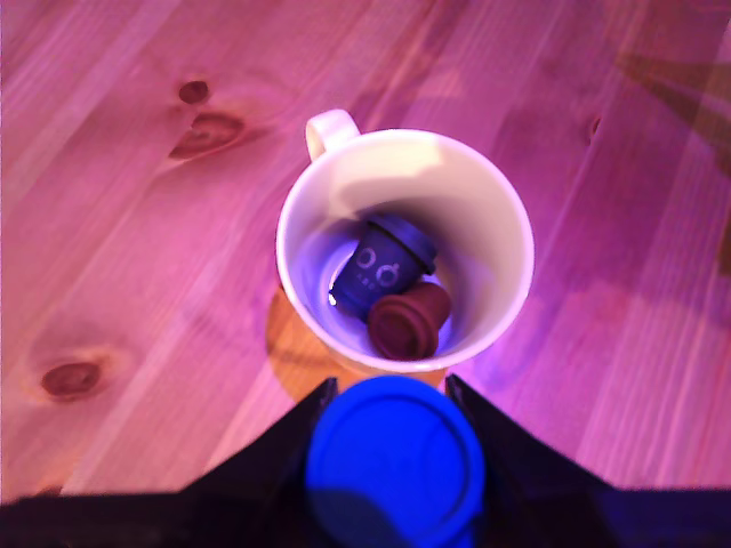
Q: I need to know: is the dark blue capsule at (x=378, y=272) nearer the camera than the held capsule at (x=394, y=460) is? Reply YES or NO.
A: NO
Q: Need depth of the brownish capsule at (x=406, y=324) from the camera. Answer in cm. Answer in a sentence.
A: The brownish capsule at (x=406, y=324) sits 18.8 cm from the camera.
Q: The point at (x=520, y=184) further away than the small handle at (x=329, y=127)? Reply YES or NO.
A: YES
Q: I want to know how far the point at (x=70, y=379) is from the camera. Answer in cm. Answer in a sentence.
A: The point at (x=70, y=379) sits 21.9 cm from the camera.
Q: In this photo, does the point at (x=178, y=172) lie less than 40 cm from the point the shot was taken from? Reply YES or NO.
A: YES
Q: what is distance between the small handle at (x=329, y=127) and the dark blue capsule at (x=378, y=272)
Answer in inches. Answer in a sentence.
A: The segment joining the small handle at (x=329, y=127) and the dark blue capsule at (x=378, y=272) has a length of 2.3 in.
